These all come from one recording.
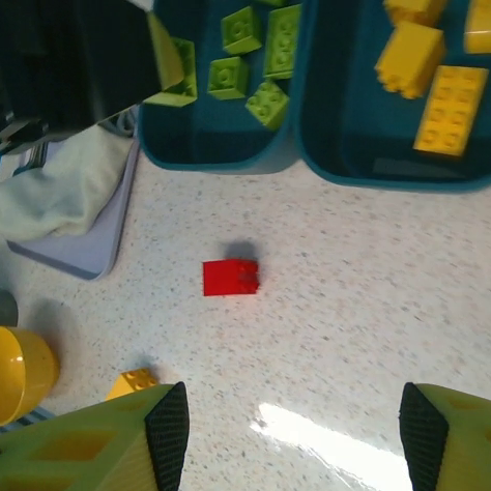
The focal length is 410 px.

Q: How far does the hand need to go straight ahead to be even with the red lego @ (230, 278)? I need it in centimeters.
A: 24.0
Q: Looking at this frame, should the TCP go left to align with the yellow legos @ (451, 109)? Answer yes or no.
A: No
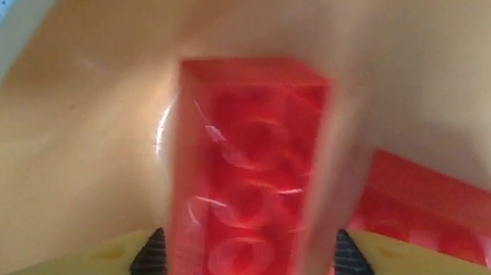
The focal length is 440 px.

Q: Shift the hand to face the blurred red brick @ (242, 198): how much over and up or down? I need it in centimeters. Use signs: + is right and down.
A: (-0.2, -0.5)
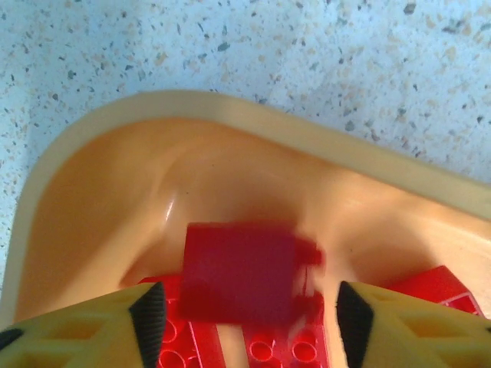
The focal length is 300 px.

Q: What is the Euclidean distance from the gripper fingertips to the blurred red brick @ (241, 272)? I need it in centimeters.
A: 1.4
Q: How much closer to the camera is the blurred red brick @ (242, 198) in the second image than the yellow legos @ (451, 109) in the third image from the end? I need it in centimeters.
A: 18.7
